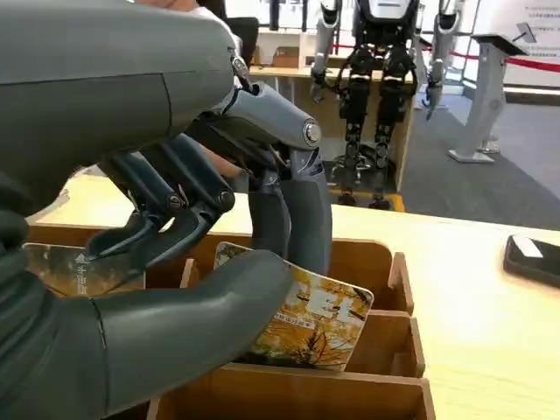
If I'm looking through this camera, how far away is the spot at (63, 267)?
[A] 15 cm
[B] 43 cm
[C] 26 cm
[A]
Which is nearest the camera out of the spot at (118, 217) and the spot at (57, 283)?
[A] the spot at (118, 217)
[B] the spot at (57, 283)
[B]
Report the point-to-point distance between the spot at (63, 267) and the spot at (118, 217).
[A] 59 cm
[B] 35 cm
[B]
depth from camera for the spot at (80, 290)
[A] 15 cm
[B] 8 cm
[A]
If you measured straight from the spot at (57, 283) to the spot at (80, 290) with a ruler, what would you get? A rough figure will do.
1 cm.
